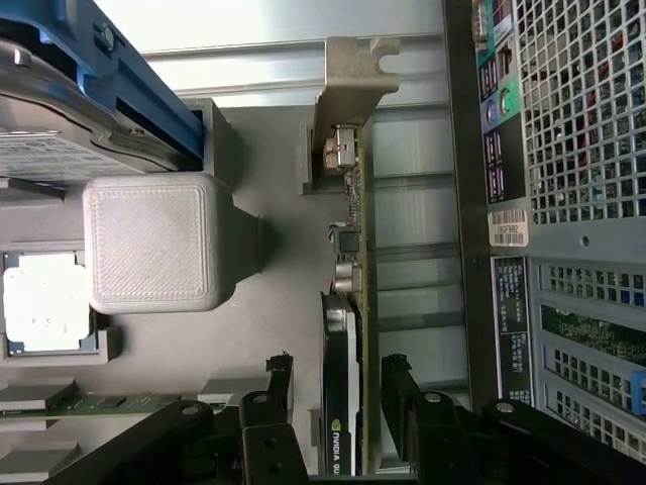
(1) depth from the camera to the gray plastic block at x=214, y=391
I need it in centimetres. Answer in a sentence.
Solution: The gray plastic block at x=214, y=391 sits 20.2 cm from the camera.
